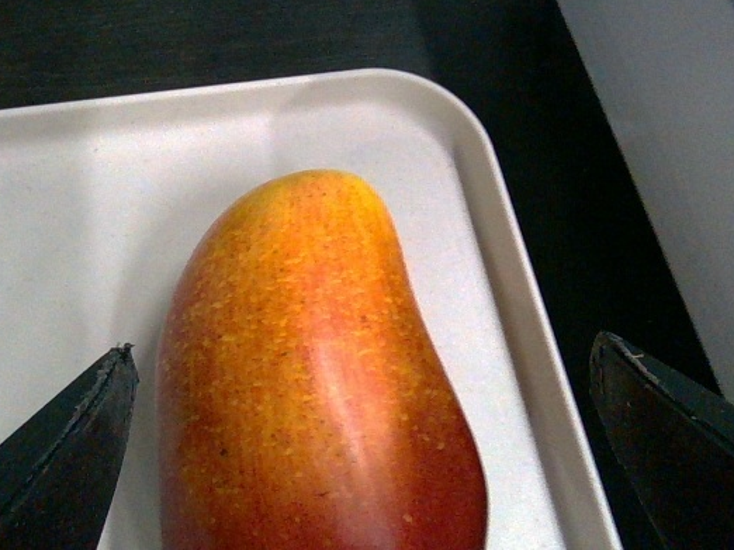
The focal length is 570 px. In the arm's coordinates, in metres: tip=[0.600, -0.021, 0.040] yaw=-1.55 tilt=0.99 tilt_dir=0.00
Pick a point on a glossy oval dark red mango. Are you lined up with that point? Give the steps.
Glossy oval dark red mango: pixel (318, 395)
Where the gripper would land if lowered vertically: (356, 355)
Gap right in the image ≈ -0.007 m
Gap up in the image ≈ -0.007 m
Image right, in the arm's axes = (cos(yaw), sin(yaw)) = (cos(-1.55), sin(-1.55)) = (0.021, -1.000)
Image up, in the arm's axes = (-sin(yaw), cos(yaw)) = (1.000, 0.021)
Move = gap right × image right + gap up × image up = -0.007 × (0.021, -1.000) + (-0.007) × (1.000, 0.021) = (-0.007, 0.007) m
Target = tip + move = (0.600, -0.021) + (-0.007, 0.007) = (0.593, -0.014) m
Distance to move = √((-0.007)² + 0.007²) = 0.010 m
Lined up (within 0.02 m)? 0.010 < 0.02, so yes
